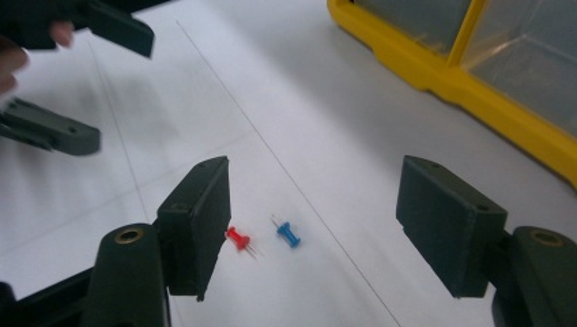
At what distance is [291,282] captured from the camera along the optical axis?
16.1 centimetres

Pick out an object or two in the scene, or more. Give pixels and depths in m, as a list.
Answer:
- yellow organizer (476, 87): 0.196 m
- red pushpin (238, 240): 0.171 m
- blue pushpin (289, 233): 0.171 m

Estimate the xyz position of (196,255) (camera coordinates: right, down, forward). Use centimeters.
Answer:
(-2.2, 2.2, 7.1)

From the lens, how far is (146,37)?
208 mm

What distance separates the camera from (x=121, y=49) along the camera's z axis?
0.303m

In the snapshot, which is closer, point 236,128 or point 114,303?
point 114,303

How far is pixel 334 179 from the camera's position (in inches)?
7.71

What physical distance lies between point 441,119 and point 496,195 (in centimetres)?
6.6

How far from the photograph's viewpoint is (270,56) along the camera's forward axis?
27.8 centimetres

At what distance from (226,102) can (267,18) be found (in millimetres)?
132

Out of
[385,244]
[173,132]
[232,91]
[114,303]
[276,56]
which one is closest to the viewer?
[114,303]

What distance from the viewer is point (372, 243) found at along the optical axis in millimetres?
169

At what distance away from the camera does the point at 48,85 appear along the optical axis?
0.909 feet

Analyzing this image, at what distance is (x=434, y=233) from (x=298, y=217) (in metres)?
0.105

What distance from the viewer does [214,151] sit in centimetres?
21.7

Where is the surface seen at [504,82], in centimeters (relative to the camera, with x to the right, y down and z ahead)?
(13.6, -5.1, 18.5)

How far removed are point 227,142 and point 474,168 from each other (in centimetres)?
16.9

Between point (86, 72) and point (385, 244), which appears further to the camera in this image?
point (86, 72)
